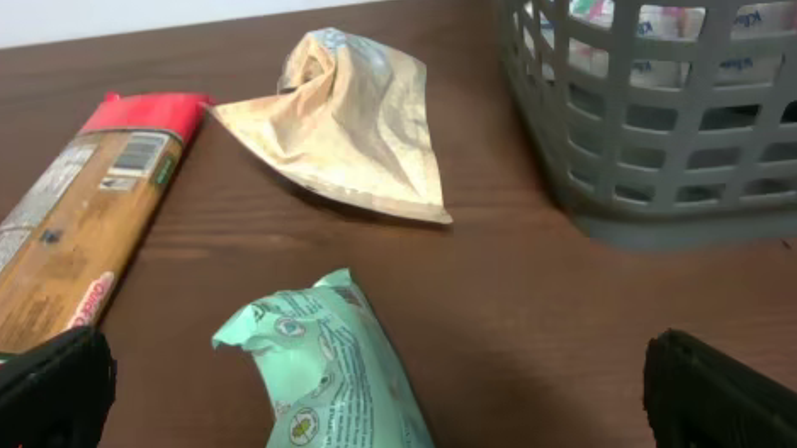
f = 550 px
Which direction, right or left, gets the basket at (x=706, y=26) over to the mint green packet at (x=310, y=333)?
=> left
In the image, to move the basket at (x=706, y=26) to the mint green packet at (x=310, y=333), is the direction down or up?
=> down
